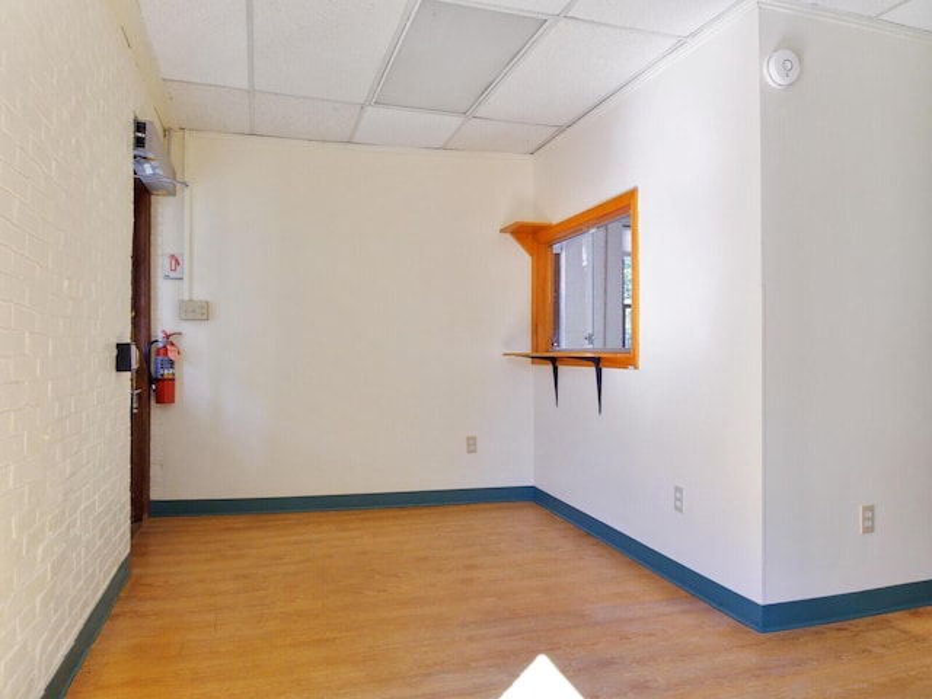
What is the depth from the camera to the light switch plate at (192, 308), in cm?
384.8
